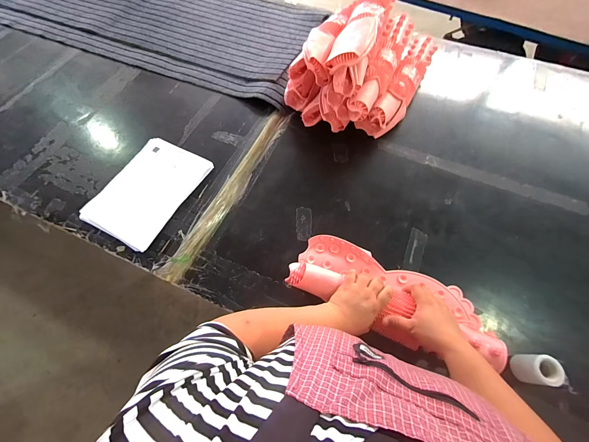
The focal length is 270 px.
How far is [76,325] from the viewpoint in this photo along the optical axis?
4.711 ft

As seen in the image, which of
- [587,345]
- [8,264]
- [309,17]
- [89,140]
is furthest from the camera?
[8,264]

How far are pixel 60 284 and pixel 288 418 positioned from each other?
6.048 ft

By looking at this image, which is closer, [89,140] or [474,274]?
[474,274]

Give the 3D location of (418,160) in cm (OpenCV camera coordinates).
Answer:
(37.4, -18.5, 81.5)

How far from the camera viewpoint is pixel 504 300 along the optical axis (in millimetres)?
615

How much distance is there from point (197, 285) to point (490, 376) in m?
0.583

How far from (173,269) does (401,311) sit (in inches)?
20.45

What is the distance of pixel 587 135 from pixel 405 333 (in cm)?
92.7

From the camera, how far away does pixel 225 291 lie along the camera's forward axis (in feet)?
2.088

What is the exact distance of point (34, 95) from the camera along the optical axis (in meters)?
0.946

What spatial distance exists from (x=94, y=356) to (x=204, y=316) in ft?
1.840

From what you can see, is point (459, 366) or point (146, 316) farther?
point (146, 316)

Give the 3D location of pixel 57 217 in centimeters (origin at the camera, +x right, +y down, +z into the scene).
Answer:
(-62.8, -0.8, 71.2)

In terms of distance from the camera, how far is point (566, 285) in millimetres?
617

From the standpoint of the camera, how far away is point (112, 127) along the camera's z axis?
0.855 metres

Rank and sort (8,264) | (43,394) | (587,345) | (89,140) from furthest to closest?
(8,264) > (43,394) > (89,140) > (587,345)

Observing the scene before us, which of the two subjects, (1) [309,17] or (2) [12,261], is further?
(2) [12,261]

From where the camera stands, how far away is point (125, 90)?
95.0 centimetres

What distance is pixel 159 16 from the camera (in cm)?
112.2

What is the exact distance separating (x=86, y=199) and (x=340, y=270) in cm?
71.2

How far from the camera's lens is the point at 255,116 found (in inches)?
34.26

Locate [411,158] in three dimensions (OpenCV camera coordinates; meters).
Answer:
(0.356, -0.192, 0.819)
